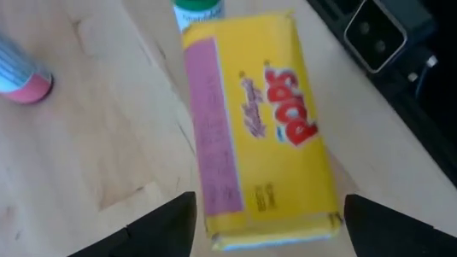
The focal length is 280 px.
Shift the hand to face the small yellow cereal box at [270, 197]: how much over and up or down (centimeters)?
Left by 0.3 centimeters, up by 1.8 centimeters.

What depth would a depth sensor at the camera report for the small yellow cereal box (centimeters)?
7.9 centimeters.

